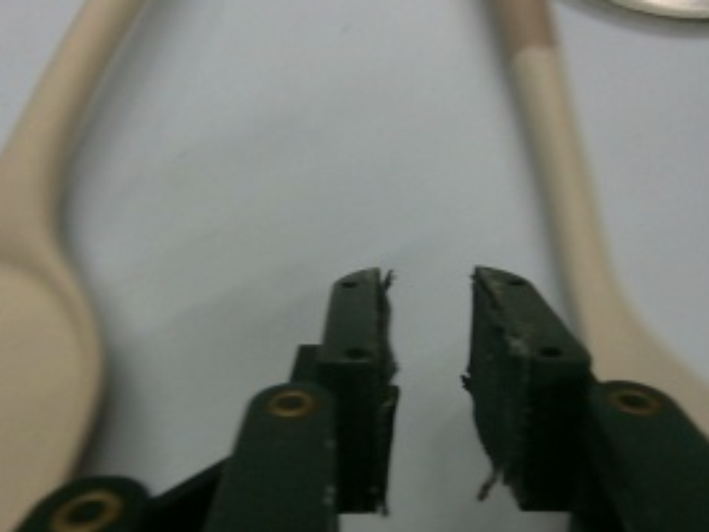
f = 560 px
> Quick one: depth of the surface at 86,217, in inches? Round it.
approx. 6 inches
> Quick one: depth of the surface at 481,530, in inches? Round it.
approx. 5 inches
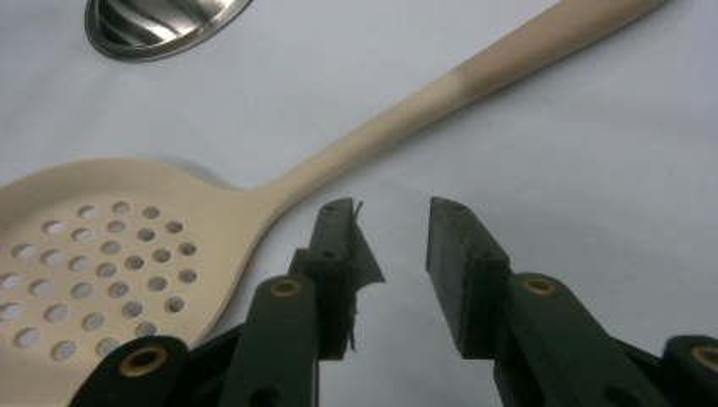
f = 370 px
> Quick one: depth of the surface at 231,83, in inches? Round it.
approx. 8 inches
> Quick one: depth of the surface at 310,77, in inches? Round it.
approx. 8 inches
